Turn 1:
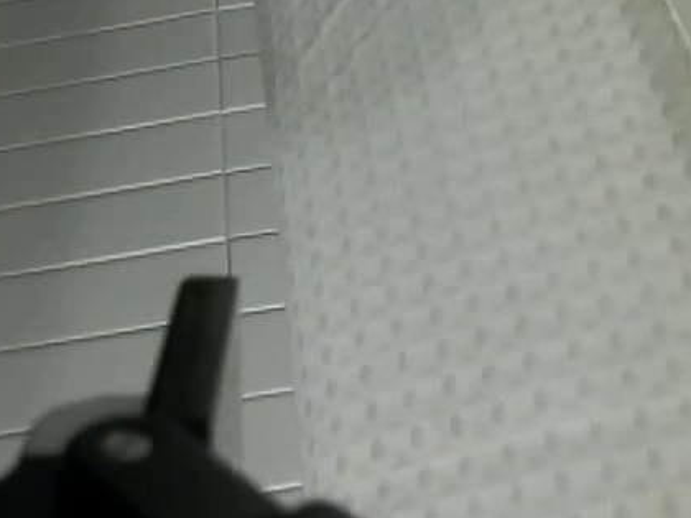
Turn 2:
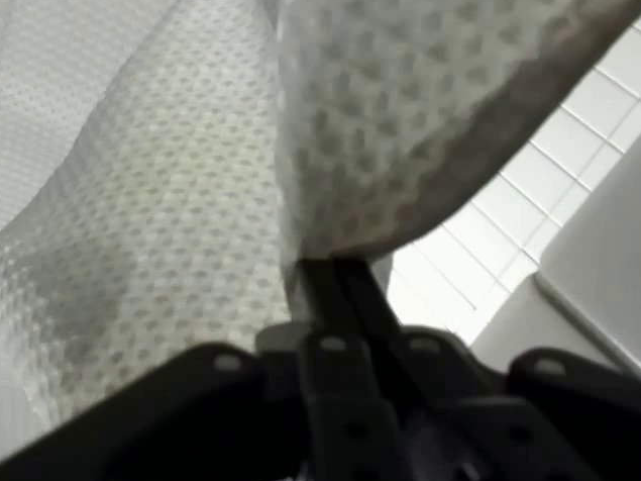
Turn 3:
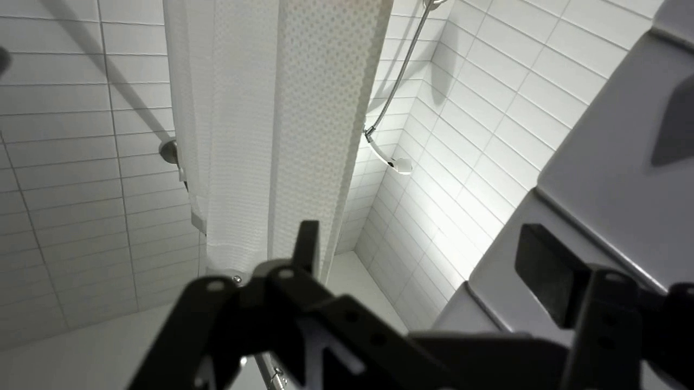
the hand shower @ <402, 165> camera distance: 1623mm
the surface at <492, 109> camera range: 1256mm
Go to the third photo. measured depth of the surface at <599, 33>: 967mm
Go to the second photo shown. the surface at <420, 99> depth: 158mm
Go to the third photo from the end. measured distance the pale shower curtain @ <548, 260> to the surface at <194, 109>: 797mm
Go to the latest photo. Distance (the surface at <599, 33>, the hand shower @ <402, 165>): 810mm
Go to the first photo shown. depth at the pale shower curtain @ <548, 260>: 272mm
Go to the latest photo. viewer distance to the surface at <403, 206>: 1693mm
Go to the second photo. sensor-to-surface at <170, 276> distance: 189mm
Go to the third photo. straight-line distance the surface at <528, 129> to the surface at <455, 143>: 286mm
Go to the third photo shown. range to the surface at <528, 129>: 1160mm
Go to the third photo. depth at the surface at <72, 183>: 1048mm
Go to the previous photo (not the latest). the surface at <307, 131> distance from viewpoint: 163mm
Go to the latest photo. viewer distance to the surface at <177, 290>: 1518mm
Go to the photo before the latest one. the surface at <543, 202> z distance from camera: 1224mm
